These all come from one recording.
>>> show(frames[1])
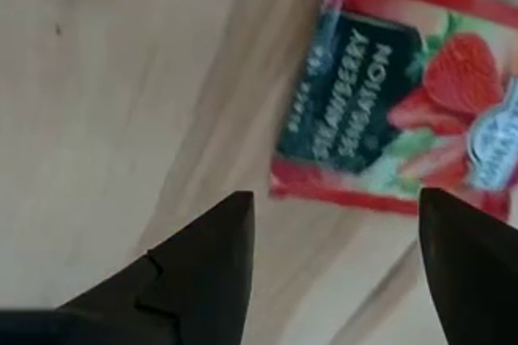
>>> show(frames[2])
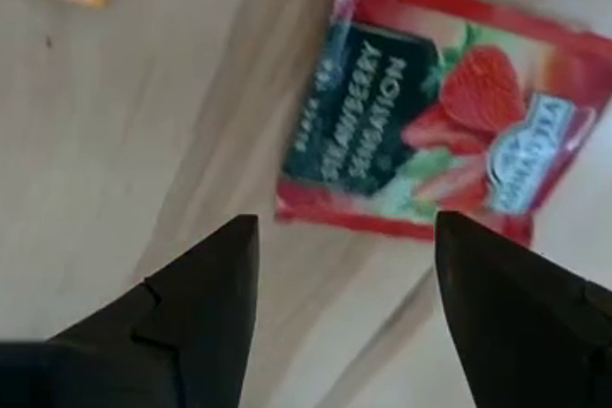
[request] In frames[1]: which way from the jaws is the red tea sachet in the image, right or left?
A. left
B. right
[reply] B. right
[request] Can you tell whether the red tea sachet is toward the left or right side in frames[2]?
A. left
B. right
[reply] B. right
